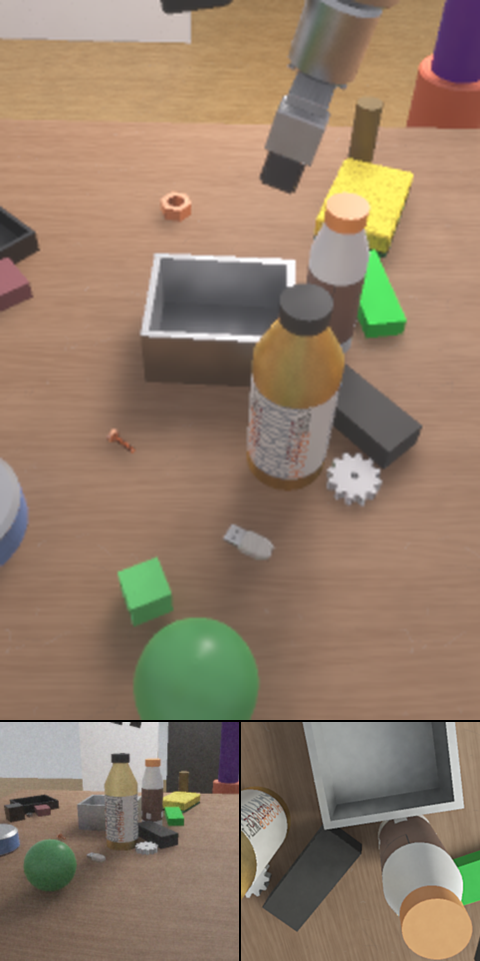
The bottle seen at x=423, y=888 vs the point at x=420, y=727, which is nearer the lens?
A) the bottle seen at x=423, y=888 B) the point at x=420, y=727
A
what depth is the point at x=462, y=895 at
A) 587 mm B) 1201 mm C) 2460 mm D) 287 mm
D
What's the depth to the block seen at x=312, y=876?
A) 278 mm B) 97 mm C) 164 mm
A
Estimate how far from the lens the bin seen at x=380, y=725 is.
A) 131 mm B) 258 mm
B
What distance separates the point at x=264, y=893 from the camera?
A) 552 mm B) 173 mm C) 309 mm
C
Between the point at x=364, y=923 and the point at x=261, y=848, what's closest to the camera?
A) the point at x=261, y=848 B) the point at x=364, y=923
A
